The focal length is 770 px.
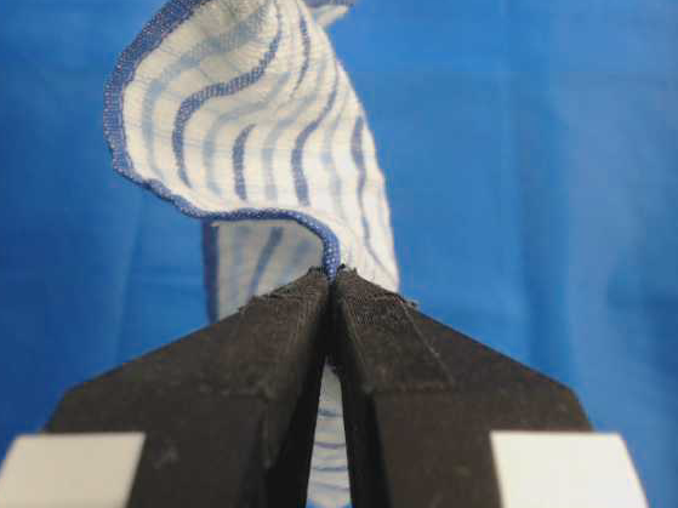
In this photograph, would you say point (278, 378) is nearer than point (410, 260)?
Yes

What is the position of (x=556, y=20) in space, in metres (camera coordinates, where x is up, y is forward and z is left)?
(0.173, 0.575, -0.161)

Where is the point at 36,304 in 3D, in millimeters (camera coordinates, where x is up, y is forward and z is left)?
(-34, 506, 200)

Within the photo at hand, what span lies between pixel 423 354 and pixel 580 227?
448 millimetres

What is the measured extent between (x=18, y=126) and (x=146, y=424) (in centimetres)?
53.2

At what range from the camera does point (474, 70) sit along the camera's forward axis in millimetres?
561

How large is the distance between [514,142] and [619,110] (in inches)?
3.08

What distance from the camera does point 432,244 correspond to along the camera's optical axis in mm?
525

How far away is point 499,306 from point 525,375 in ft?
1.39

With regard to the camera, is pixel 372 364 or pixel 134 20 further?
pixel 134 20

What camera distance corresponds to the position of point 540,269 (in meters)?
0.52

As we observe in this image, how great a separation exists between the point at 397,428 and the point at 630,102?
1.705ft

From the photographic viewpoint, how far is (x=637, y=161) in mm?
537

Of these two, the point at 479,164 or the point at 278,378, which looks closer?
the point at 278,378

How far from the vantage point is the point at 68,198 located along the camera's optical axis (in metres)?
0.54

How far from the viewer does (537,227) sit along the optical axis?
52.7cm

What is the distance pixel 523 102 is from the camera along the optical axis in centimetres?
55.3

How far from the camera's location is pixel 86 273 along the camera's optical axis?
0.52 meters

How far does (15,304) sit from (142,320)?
0.281 feet

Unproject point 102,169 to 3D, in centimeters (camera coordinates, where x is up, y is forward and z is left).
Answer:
(6.0, 54.6, 16.8)

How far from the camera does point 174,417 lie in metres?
0.09
